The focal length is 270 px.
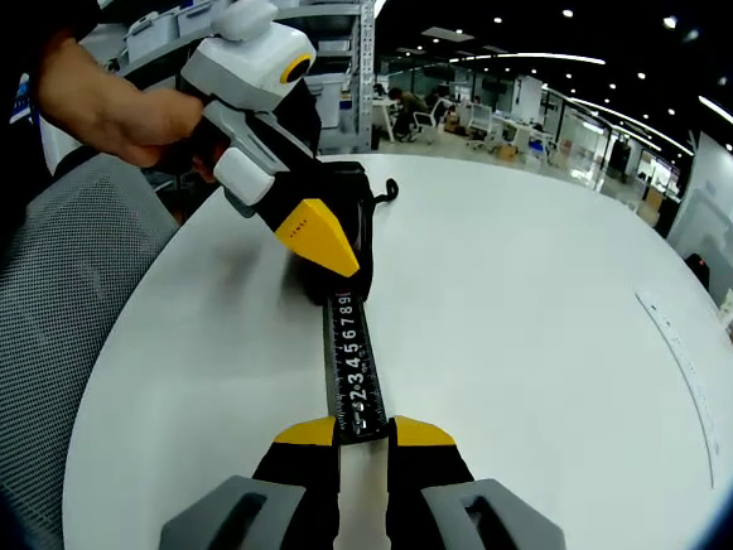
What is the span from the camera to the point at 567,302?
0.199 m

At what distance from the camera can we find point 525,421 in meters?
0.119

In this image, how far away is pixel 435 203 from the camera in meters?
0.328

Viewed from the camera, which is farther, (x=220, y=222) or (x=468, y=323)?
(x=220, y=222)

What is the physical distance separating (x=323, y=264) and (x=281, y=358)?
63 mm

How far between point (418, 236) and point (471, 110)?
15.140 ft

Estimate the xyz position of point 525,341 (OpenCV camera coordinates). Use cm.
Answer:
(11.6, 4.7, 16.5)

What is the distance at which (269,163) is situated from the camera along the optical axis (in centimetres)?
13.5

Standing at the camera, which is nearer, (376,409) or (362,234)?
(376,409)

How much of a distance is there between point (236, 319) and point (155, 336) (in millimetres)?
72

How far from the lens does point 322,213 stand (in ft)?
0.476

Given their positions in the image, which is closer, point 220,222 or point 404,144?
point 220,222

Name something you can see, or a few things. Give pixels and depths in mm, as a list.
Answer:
- blade (353, 368): 129 mm
- case (351, 217): 167 mm

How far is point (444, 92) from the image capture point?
166.56 inches

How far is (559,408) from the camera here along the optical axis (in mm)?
123

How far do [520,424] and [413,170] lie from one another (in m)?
0.413

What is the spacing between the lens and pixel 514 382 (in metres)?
0.140

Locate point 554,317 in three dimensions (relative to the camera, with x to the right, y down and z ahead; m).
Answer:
(0.159, 0.034, 0.184)
